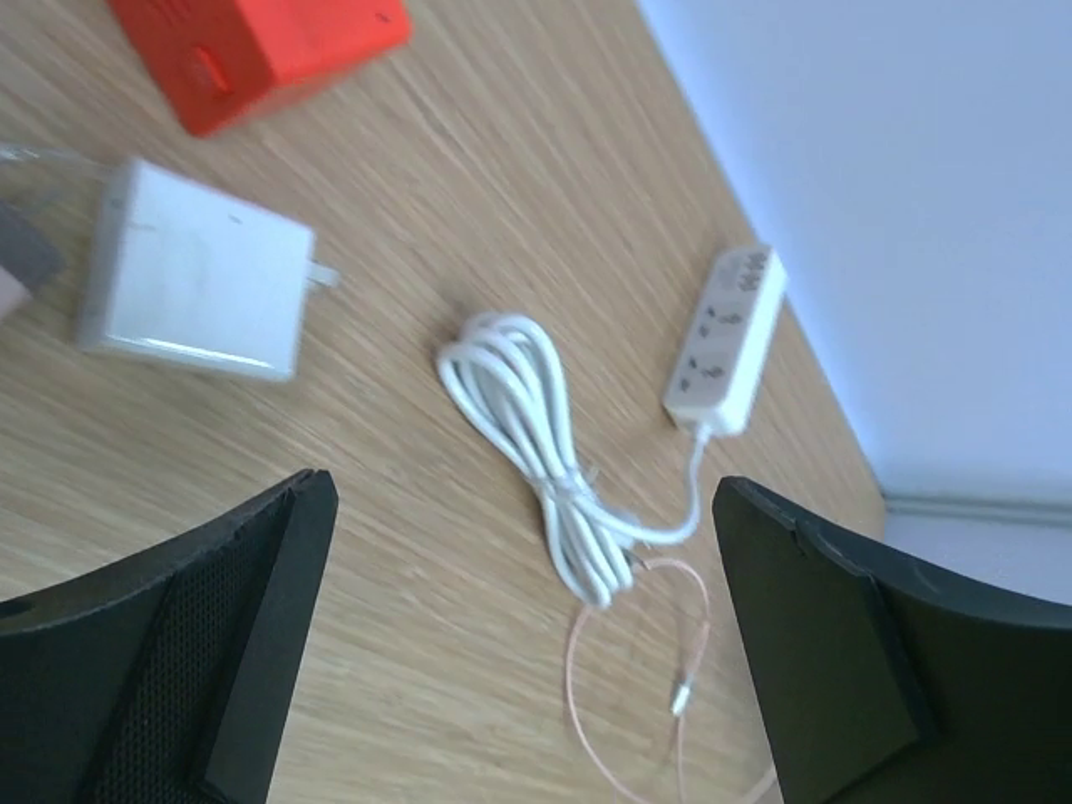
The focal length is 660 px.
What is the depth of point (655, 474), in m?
0.45
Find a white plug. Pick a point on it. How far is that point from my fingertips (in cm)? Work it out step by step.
Where the fingertips would meet: at (522, 486), depth ~ 14.9 cm
White plug: at (716, 376), depth ~ 43.8 cm
Ahead = object depth - fingertip depth = 43.8 - 14.9 = 28.9 cm
Right of the fingertips ~ 12.2 cm
Down from the fingertips ~ -3.8 cm
Straight-line distance = sqrt(ahead**2 + right**2 + down**2) = sqrt(28.9**2 + 12.2**2 + (-3.8)**2) = 31.6 cm
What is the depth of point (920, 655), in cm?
7.2
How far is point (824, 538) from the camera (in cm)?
10.1
